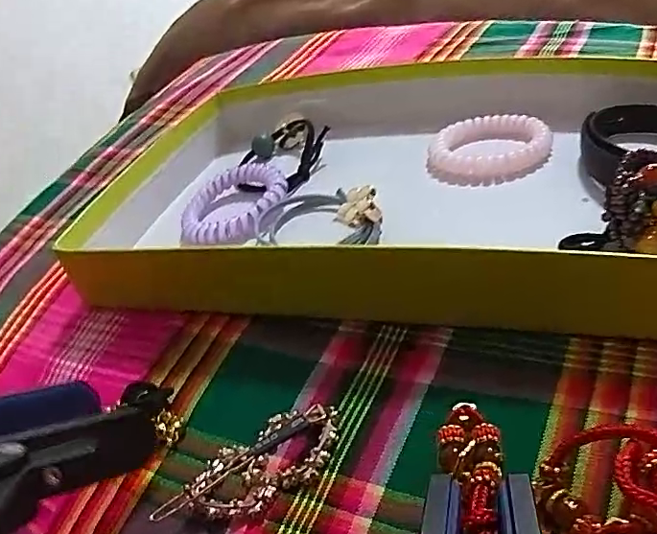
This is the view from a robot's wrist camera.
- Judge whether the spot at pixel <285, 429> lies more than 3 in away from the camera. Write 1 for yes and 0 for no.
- 1
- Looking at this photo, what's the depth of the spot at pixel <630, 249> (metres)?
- approximately 0.171 m
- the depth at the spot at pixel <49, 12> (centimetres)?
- approximately 137.3 cm
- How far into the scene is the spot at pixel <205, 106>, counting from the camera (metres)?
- approximately 0.336 m
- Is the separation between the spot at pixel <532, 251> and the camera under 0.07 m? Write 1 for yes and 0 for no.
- 0
